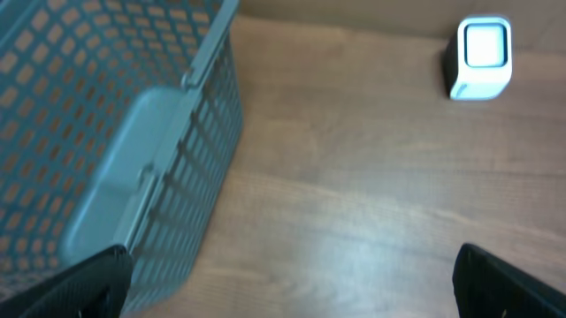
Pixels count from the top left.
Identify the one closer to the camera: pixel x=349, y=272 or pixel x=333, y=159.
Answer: pixel x=349, y=272
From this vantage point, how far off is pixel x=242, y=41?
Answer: approximately 643mm
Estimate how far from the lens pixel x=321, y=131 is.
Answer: approximately 545mm
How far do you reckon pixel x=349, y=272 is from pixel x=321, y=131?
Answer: approximately 252mm
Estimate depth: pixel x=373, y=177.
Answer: approximately 504mm
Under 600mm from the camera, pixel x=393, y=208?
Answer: yes
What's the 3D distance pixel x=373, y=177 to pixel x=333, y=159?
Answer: approximately 76mm
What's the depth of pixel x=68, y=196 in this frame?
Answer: approximately 474mm
